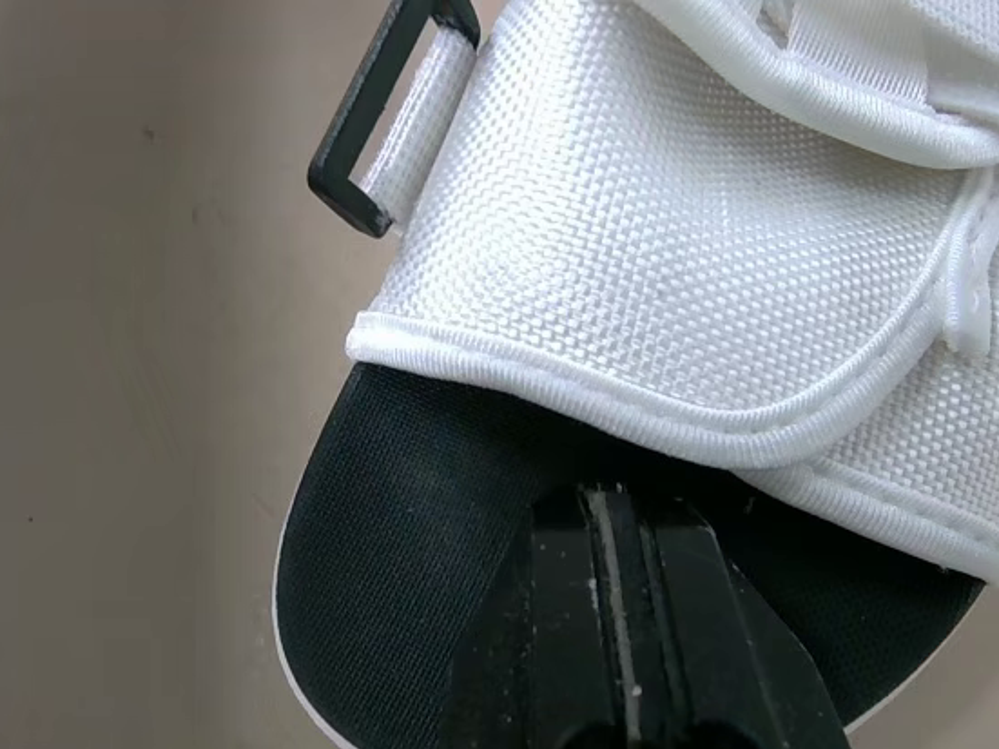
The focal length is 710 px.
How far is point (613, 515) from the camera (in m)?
0.084
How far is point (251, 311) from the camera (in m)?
0.125
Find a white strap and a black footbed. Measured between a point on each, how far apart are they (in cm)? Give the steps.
White strap: pixel (392, 182), depth ~ 8.4 cm
Black footbed: pixel (425, 470), depth ~ 9.2 cm
Gap in the image plane ~ 3.5 cm
Depth gap = 9.2 - 8.4 = 0.8 cm
Distance = sqrt(gap in the image plane**2 + depth gap**2) = sqrt(3.5**2 + 0.8**2) = 3.6 cm
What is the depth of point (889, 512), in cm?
8.7
